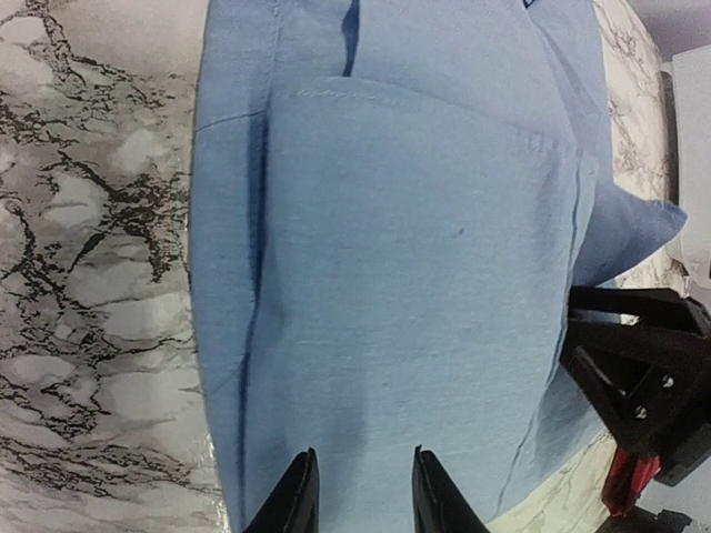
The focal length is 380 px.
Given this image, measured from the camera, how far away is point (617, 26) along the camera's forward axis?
267mm

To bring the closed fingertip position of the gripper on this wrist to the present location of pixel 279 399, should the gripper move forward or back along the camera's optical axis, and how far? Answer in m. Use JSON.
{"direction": "forward", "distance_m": 0.021}

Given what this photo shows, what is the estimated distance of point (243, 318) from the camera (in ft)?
0.37

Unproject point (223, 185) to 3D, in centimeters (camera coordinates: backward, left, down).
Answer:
(-10.6, 4.2, -2.6)

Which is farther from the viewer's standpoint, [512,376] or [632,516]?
[632,516]

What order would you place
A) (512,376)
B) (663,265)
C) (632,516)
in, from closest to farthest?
(512,376) < (663,265) < (632,516)

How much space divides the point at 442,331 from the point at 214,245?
0.08 metres

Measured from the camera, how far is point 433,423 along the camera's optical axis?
5.46 inches

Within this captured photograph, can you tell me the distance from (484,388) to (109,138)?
0.537 feet

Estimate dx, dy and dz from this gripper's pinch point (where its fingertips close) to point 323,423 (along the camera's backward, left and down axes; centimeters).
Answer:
(-2.7, 1.4, -0.3)

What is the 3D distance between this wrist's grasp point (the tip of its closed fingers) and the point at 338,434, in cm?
3.0

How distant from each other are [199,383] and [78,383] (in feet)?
0.13

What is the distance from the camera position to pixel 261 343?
113mm

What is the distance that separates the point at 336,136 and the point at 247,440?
103 millimetres

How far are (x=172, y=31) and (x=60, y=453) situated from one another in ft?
0.46

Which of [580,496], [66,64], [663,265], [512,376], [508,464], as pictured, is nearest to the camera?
[66,64]

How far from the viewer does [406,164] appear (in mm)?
120

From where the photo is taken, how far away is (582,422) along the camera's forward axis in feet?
0.72

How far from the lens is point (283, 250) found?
0.11 metres

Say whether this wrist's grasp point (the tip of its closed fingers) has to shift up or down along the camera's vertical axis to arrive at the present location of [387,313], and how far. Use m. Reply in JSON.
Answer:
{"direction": "up", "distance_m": 0.040}

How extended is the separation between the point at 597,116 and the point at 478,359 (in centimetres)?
21.4

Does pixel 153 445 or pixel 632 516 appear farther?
pixel 632 516

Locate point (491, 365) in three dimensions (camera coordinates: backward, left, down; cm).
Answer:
(-14.6, -5.4, 3.8)

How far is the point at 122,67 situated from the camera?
0.09m

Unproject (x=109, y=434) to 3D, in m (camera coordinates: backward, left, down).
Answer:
(-0.092, 0.080, 0.051)

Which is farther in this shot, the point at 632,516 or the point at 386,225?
the point at 632,516

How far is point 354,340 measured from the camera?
0.12 meters
